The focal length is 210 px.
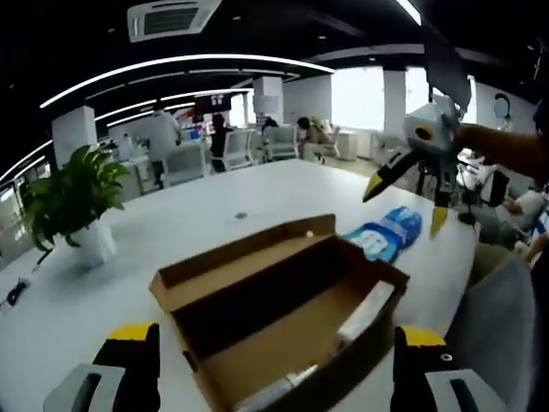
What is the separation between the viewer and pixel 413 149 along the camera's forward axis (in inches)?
10.37

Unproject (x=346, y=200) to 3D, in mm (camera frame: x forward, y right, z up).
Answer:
(725, 258, 25)

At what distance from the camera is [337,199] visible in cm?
73.6

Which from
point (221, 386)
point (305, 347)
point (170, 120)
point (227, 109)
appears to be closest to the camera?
point (221, 386)

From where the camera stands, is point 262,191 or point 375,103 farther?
point 375,103

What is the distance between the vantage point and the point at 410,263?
0.388 metres

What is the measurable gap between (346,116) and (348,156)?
4.155ft

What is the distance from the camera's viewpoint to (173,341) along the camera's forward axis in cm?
25.0

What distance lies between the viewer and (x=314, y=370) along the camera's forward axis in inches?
7.61

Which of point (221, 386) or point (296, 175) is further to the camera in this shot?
point (296, 175)

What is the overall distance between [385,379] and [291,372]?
0.431 ft

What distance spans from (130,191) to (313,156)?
2.978m

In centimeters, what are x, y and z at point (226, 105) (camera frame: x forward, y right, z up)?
(304.5, -76.7, 164.8)

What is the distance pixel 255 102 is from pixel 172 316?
378.3cm

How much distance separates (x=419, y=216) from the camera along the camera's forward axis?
47.5cm

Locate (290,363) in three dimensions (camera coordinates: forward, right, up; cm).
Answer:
(22.0, 2.1, -20.7)

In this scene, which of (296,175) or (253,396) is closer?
(253,396)

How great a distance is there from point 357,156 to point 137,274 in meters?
5.280

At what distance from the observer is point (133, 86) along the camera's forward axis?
386.2 cm

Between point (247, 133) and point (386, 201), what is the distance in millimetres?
2344

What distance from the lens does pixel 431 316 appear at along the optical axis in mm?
249

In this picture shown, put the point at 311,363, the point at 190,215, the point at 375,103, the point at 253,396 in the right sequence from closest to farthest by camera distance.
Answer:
1. the point at 253,396
2. the point at 311,363
3. the point at 190,215
4. the point at 375,103

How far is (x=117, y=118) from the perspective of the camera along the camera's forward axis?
16.185ft
